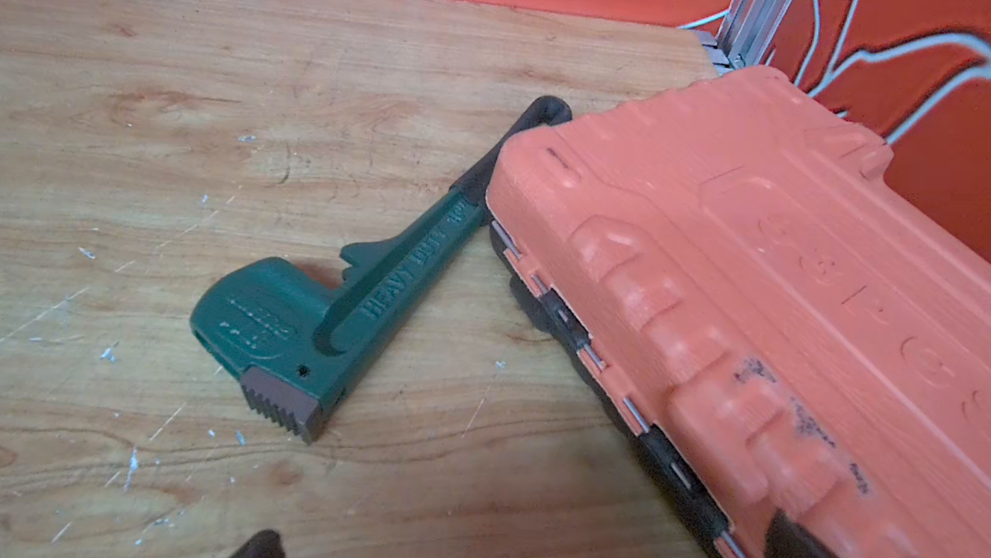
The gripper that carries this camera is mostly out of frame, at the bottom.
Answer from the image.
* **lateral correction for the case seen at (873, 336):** right
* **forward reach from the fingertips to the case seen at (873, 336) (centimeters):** 8.6
